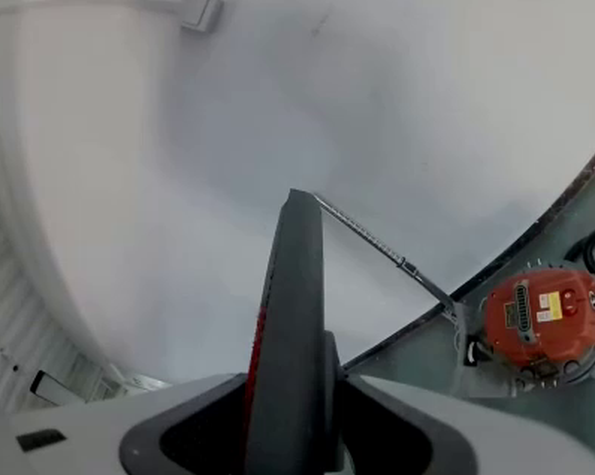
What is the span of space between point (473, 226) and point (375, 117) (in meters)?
0.532

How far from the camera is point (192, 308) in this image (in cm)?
110.3

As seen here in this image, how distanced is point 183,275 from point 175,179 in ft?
1.527

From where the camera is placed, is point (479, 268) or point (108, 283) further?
point (108, 283)

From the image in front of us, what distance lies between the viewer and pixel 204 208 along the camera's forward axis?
0.735 metres

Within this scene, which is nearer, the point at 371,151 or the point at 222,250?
the point at 371,151

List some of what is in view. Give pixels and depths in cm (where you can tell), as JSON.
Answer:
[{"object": "white wall", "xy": [274, 84], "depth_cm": 51.1}, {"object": "flat black plastic floor nozzle", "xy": [290, 323]}]

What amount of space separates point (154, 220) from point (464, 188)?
1.078m

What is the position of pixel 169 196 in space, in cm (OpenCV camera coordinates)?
(-43.2, -14.8, 71.2)

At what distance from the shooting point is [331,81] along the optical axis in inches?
19.70

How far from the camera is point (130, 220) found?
77.6 centimetres

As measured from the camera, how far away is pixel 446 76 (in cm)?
45.4

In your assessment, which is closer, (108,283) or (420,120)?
(420,120)

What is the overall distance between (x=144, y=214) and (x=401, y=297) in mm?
1120

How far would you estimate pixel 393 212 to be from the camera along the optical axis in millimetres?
702

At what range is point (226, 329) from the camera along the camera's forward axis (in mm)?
1209

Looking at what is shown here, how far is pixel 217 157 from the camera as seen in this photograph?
63.2cm

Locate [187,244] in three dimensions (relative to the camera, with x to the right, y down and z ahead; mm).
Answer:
(-430, 19, 834)
